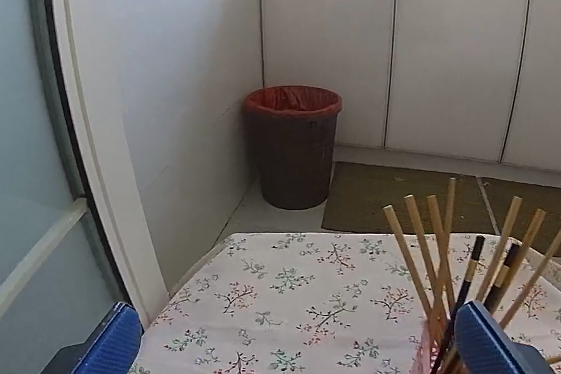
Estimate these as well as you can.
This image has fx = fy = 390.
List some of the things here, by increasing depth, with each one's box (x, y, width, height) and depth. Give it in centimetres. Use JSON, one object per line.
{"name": "wooden chopstick", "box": [427, 195, 28, 117], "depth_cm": 31.9}
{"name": "brown trash can", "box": [243, 86, 99, 124], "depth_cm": 96.7}

